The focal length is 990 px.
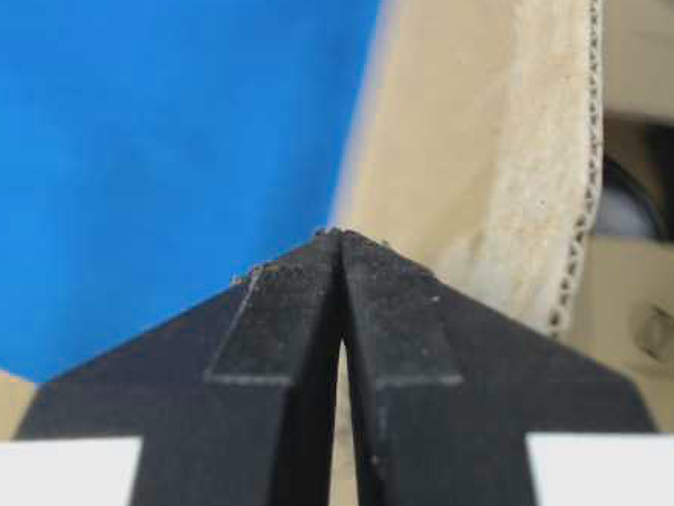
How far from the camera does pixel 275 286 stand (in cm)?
12.9

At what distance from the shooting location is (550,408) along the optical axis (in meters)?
0.09

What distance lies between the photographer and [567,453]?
8.2 cm

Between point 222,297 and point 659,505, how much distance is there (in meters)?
0.07

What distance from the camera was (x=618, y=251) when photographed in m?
0.25

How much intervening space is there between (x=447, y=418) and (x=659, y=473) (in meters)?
0.02

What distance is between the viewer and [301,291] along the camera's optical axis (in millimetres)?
123

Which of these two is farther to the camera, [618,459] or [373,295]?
[373,295]

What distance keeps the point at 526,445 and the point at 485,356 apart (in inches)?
0.80

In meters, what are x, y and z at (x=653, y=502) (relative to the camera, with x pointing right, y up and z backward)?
(0.025, -0.020, -0.080)

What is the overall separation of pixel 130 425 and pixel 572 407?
4.0cm

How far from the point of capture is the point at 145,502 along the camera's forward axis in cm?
8.0

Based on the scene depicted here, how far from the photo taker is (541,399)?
9.2cm

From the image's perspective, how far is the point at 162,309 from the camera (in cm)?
36.4

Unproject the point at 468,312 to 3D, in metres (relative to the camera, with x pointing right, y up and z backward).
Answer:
(0.016, -0.007, -0.120)

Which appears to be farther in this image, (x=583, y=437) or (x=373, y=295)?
(x=373, y=295)

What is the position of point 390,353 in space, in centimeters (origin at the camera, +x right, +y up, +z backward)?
(0.6, -1.1, -10.7)

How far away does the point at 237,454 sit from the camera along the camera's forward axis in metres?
0.09

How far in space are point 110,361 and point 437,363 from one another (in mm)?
34
